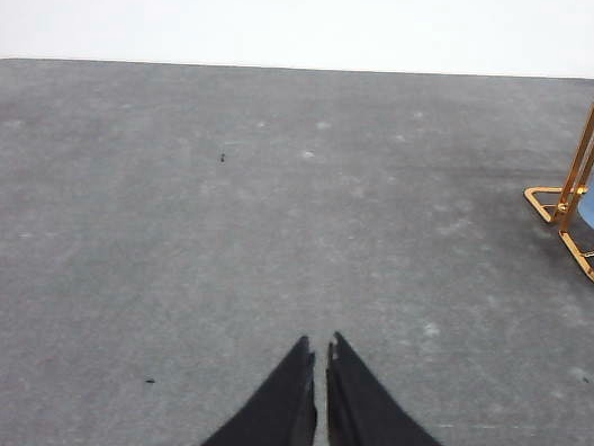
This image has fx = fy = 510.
Which one is less deep in the scene, the spot at (314,89) or the spot at (77,142)? the spot at (77,142)
How far does the spot at (324,248) lie from the point of view of this shot, in mm? 351 millimeters
The spot at (239,381) is how far from the camera, in mm? 254 millimeters
